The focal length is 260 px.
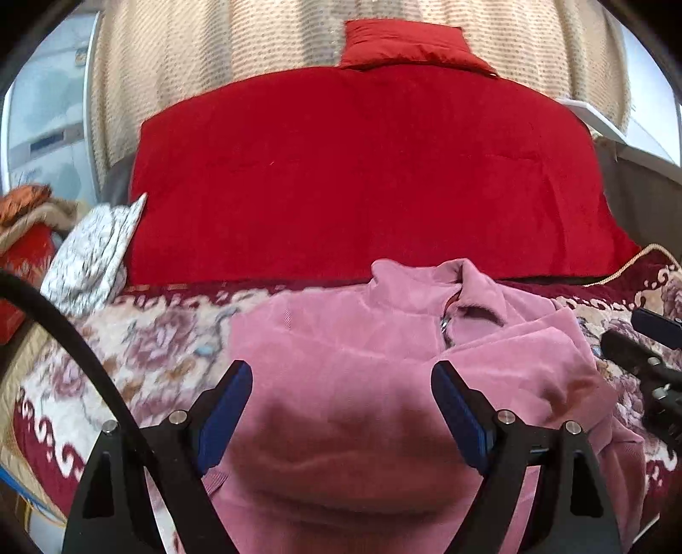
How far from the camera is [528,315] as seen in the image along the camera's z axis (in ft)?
0.841

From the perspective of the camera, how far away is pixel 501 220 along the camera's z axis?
41.3cm

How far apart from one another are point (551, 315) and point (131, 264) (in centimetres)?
80.4

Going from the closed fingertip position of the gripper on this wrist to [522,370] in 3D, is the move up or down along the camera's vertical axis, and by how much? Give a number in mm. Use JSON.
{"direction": "down", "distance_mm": 32}

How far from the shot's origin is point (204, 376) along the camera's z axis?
239mm

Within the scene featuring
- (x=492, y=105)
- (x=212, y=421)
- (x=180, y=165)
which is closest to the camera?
(x=212, y=421)

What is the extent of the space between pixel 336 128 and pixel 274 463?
0.548 m

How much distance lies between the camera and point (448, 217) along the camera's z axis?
42.8cm

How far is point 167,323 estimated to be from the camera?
339 millimetres

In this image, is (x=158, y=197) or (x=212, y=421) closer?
(x=212, y=421)

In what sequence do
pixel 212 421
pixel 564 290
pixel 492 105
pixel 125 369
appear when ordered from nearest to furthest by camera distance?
pixel 212 421 → pixel 125 369 → pixel 564 290 → pixel 492 105

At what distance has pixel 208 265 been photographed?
1.516 feet

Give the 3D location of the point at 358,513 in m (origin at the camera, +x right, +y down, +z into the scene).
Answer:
(0.012, 0.138, 0.120)

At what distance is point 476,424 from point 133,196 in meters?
0.835

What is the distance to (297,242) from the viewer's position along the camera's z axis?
452mm

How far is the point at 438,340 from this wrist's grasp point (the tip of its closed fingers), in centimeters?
16.6

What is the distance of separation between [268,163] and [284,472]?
514mm

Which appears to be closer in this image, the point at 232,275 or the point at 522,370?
the point at 522,370

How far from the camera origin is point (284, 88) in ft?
1.528

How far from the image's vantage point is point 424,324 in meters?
0.282

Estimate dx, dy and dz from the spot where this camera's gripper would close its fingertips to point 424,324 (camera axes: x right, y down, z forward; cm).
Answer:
(9.5, 0.1, 15.1)

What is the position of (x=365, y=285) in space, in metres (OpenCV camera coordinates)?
(0.034, -0.010, 0.354)

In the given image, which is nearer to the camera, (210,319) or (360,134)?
(210,319)

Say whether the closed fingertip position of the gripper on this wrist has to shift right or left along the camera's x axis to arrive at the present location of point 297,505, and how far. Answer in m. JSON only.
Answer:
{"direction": "left", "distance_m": 0.028}

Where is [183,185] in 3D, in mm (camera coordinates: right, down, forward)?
(-364, -251, 494)

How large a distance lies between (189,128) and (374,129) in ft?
1.550
